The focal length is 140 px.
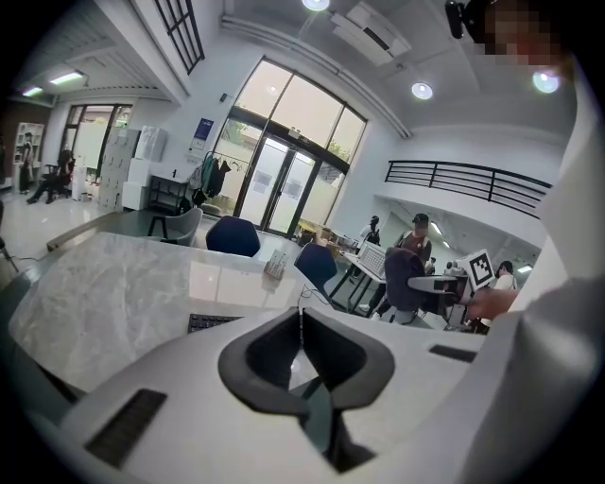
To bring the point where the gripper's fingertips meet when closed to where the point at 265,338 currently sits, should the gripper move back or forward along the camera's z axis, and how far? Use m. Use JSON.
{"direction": "back", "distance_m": 0.045}

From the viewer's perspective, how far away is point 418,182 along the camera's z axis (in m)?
3.216

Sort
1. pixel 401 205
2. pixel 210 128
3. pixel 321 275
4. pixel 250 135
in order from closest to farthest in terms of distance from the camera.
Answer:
pixel 321 275
pixel 210 128
pixel 250 135
pixel 401 205

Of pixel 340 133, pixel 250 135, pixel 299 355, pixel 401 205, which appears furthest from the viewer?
pixel 401 205

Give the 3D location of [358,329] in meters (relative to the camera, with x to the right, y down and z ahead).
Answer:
(0.031, 0.048, 0.065)

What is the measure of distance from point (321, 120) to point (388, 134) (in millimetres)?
2480

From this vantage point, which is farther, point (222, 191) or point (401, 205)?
point (401, 205)

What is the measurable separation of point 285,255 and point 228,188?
319.8 cm

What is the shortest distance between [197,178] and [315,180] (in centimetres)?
294.3

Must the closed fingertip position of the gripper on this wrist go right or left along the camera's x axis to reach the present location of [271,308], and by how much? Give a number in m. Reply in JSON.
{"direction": "left", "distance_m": 0.115}

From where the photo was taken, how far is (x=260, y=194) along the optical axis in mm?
3483

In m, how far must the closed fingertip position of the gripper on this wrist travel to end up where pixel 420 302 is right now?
0.308

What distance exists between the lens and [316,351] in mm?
83

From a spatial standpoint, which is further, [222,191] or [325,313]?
[222,191]

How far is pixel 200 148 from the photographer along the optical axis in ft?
7.685

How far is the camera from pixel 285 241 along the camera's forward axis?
12.761 feet

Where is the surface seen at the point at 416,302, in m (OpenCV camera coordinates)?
(0.257, 0.141, 0.248)

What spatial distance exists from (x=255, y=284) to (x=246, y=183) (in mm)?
3243

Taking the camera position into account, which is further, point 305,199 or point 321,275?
point 305,199

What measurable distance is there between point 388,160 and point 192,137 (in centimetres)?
563.3

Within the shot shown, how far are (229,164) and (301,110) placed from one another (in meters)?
2.326

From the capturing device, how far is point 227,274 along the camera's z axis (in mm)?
581

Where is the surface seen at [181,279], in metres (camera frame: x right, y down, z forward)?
(-0.439, 0.153, 0.431)

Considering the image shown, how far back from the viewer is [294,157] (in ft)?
11.235

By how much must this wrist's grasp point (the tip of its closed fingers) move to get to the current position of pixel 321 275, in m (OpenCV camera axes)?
(0.201, 0.306, 1.227)

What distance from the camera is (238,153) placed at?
9.531ft

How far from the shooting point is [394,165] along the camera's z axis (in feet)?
13.113
